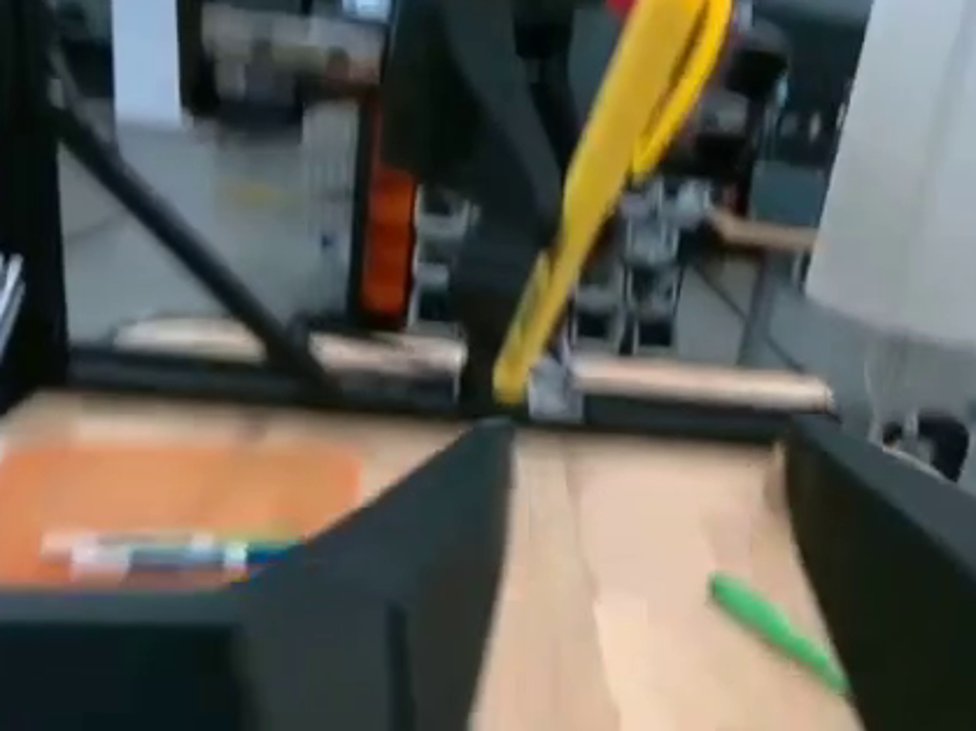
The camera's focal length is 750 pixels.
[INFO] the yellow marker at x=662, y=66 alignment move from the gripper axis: right 6 millimetres, up 50 millimetres
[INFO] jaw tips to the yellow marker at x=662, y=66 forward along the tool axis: 44 millimetres
